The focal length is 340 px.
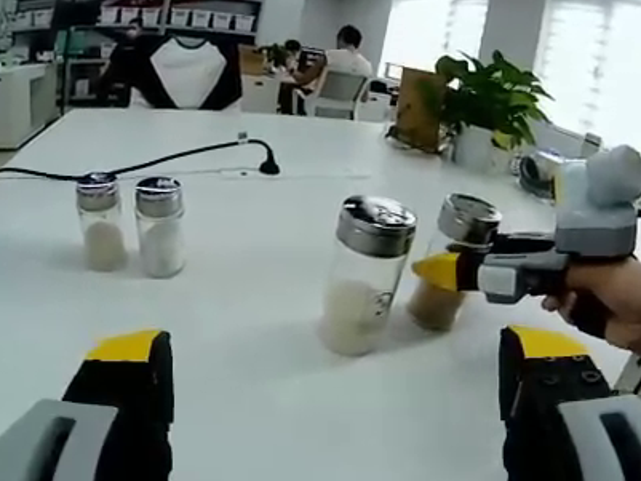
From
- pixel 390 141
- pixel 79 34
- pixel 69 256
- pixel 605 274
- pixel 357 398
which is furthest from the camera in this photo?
pixel 79 34

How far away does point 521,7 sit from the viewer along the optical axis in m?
1.882

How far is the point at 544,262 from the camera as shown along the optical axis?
19.0 centimetres

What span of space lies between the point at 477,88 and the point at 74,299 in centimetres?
97.8

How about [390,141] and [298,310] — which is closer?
[298,310]

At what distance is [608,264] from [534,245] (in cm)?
7.1

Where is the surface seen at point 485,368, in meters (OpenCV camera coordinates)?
(0.142, 0.120, 0.259)

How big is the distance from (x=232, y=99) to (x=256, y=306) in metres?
1.138

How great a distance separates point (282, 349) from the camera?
0.259 metres

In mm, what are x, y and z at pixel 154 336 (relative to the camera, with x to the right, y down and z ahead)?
(-56, 34, 102)

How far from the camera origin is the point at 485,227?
24.5cm

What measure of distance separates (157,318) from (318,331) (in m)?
0.138

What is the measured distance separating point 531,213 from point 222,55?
1.225 meters

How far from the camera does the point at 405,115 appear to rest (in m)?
0.971

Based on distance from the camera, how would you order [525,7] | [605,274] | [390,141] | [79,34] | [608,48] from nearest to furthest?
[605,274] < [390,141] < [608,48] < [525,7] < [79,34]

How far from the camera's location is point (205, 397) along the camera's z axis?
0.670ft

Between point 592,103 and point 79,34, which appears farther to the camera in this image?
point 79,34

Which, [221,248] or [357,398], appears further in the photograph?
[221,248]

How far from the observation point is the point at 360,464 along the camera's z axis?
0.584 ft

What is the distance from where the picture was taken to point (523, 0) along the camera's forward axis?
184.1 cm

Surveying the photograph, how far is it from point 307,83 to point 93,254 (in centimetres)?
276.8

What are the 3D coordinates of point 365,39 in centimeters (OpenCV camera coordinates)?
(62.4, -286.1, 415.2)

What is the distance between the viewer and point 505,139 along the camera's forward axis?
826mm
